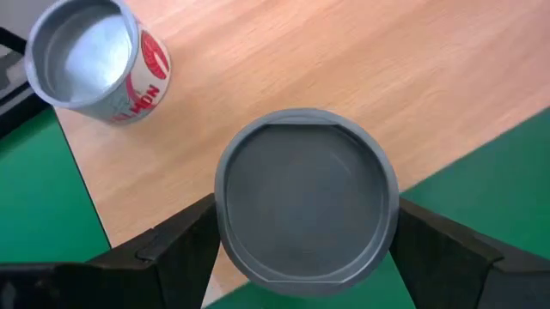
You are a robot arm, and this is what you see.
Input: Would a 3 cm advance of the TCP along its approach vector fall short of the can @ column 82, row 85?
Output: yes
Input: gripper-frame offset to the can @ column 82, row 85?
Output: left: 11.3 cm / up: 4.1 cm / forward: 5.3 cm
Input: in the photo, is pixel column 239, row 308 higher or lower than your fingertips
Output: lower
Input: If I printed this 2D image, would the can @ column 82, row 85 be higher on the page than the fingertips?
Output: yes
